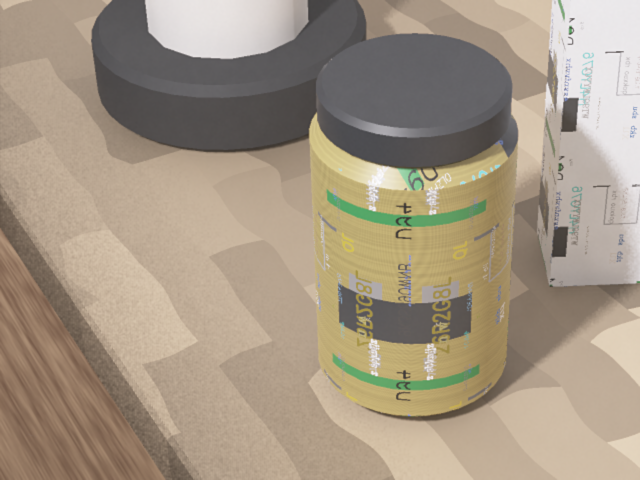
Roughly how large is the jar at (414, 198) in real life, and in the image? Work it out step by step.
Real span ≈ 13.3 cm
Opposite edges: (414, 33), (414, 415)
Apparent span = 415 - 33 = 382 px
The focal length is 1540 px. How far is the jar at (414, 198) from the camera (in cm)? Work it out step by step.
Depth = focal length · real span / apparent span = 1540 · 13.3 / 382 = 53.6 cm
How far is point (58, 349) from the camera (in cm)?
155.9
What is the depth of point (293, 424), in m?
0.549
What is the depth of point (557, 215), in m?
0.585
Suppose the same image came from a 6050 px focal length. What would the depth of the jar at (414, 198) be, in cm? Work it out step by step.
Depth = focal length · real span / apparent span = 6050 · 13.3 / 382 = 210.6 cm
